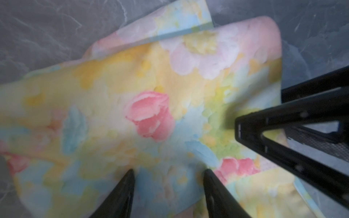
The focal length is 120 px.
Input: I need to line up with the pastel skirt located at (151,113). How far sideways in mm? Digits only. Use signs: + is left.
Output: +14
Input: How much do I need to move up or down, in my own frame, to center the gripper on the pastel skirt located at (151,113) in mm? Digits only. Count down as positive.
Output: -45
